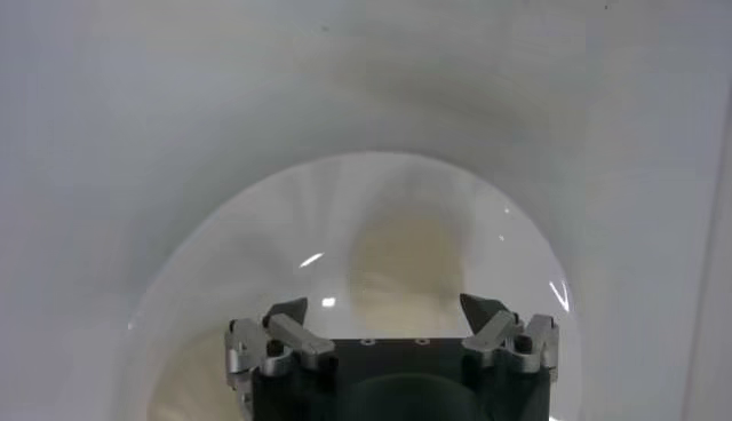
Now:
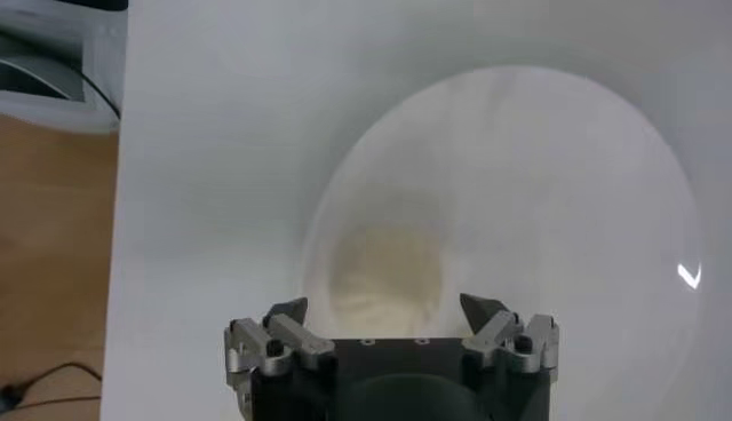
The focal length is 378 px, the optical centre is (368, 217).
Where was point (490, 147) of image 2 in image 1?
[351, 233]
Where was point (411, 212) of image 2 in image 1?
[262, 308]
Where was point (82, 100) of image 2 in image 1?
out of view
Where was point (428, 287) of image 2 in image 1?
hidden
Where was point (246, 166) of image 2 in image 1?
[54, 265]
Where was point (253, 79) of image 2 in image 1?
[62, 163]
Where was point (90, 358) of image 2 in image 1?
out of view
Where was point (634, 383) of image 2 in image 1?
out of view
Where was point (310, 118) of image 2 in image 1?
[137, 207]
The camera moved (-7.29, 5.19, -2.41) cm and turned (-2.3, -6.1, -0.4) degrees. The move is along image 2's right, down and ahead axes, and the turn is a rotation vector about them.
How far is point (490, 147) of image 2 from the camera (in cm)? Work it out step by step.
Match in image 1: (351, 233)
Lens distortion: small
With the camera's turn undone = (351, 233) rotated by (2.3, 6.1, 0.4) degrees = (391, 218)
Disparity in x = 391 - 490 = -99 px
Pixels from centre = 391 - 368 = 23 px
Depth = (focal length * move right - pixels from centre * move ahead) / disparity = (378 * (-7.29) - 23 * (-2.41)) / (-99) = (-2755.62 - (-55.43)) / (-99) = -2700.19 / (-99) = 27.3 cm
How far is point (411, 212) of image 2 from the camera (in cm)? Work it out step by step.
Match in image 1: (262, 308)
Lens distortion: small
With the camera's turn undone = (262, 308) rotated by (2.3, 6.1, 0.4) degrees = (304, 290)
Disparity in x = 304 - 411 = -107 px
Pixels from centre = 304 - 368 = -64 px
Depth = (focal length * move right - pixels from centre * move ahead) / disparity = (378 * (-7.29) - (-64) * (-2.41)) / (-107) = (-2755.62 - 154.24) / (-107) = -2909.86 / (-107) = 27.2 cm
